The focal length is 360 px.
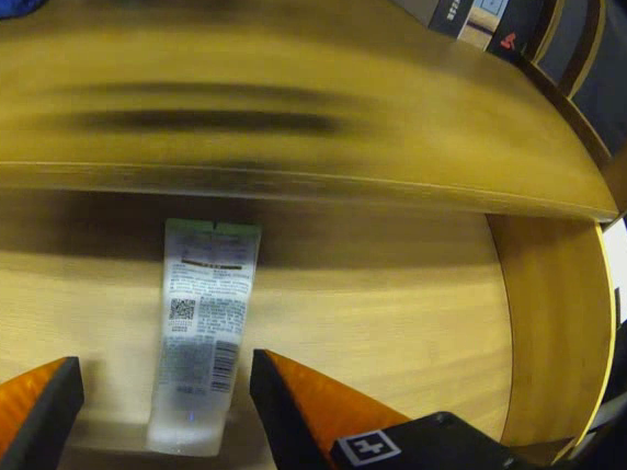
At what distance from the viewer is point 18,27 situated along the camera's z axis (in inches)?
4.30

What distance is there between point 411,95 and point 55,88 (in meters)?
0.153

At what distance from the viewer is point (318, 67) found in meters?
0.144

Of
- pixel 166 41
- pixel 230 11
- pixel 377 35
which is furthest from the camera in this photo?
pixel 377 35

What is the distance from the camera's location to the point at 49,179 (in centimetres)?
8.5

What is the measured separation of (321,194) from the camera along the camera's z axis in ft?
0.380

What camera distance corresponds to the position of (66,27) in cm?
11.7

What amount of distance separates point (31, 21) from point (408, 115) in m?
0.200

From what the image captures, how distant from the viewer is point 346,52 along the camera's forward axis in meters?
0.161

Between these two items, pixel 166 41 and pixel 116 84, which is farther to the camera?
pixel 166 41

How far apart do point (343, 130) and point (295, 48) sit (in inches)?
2.48

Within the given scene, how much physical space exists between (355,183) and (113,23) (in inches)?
5.67

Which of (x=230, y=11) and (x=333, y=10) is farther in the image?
(x=333, y=10)

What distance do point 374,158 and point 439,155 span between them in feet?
0.113

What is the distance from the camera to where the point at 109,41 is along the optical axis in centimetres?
11.8

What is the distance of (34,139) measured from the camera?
0.274 feet

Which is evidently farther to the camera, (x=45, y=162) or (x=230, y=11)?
(x=230, y=11)

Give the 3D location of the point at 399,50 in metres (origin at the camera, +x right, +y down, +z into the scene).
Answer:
(0.063, -0.118, 0.184)

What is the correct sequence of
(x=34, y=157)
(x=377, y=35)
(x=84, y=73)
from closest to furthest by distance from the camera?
(x=34, y=157), (x=84, y=73), (x=377, y=35)

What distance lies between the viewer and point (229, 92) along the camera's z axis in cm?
11.8

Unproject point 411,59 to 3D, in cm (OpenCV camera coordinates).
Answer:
(6.8, -11.0, 18.2)

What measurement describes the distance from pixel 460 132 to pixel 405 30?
0.405ft

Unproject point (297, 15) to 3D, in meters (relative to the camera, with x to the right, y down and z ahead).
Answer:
(0.005, -0.144, 0.175)
